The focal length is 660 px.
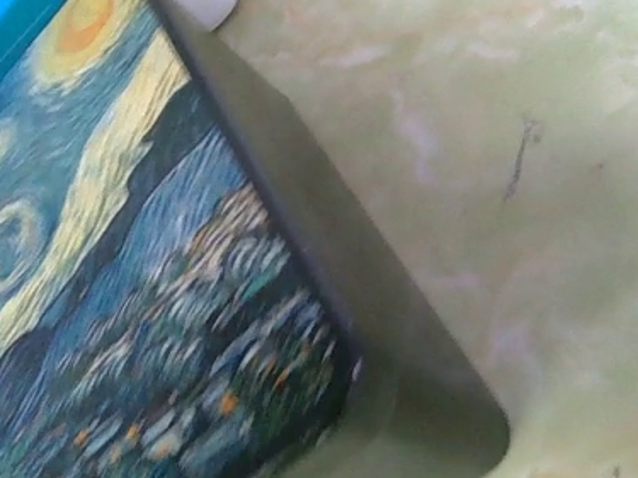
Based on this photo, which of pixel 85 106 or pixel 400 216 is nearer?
pixel 85 106

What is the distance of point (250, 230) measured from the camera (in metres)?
0.132

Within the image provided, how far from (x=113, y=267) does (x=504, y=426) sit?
107 millimetres

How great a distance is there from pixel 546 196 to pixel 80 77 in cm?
13.8

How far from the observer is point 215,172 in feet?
0.472

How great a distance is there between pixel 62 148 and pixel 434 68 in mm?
126

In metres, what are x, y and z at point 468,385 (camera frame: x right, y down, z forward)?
(0.037, 0.036, 0.162)

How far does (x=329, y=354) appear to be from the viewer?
111 millimetres

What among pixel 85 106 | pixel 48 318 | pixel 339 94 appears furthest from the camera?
pixel 339 94

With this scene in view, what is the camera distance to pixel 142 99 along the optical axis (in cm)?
17.0

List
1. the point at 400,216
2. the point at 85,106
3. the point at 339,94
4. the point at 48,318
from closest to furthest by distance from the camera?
the point at 48,318
the point at 85,106
the point at 400,216
the point at 339,94

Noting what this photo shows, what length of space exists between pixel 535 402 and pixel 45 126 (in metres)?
0.158

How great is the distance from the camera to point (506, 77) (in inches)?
8.47

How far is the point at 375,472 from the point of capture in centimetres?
12.8

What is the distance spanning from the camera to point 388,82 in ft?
0.795

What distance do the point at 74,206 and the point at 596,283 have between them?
138 millimetres

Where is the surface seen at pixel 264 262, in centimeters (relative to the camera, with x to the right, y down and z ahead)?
(-1.0, 0.5, 12.6)

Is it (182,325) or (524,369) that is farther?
(524,369)

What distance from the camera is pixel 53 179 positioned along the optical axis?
0.181 m

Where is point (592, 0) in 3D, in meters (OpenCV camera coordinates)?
(0.083, -0.072, 0.207)

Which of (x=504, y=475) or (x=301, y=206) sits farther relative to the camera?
(x=504, y=475)

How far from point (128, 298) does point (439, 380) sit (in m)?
0.070

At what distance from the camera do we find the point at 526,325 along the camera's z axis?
0.597 ft
